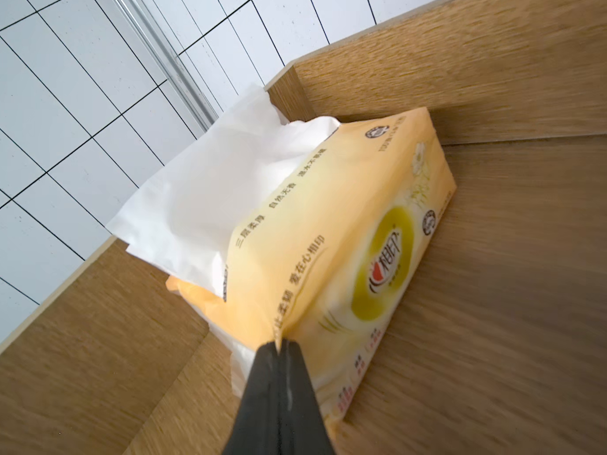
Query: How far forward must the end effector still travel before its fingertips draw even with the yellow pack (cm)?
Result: 1.8 cm.
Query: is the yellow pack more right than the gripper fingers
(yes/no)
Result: Yes.
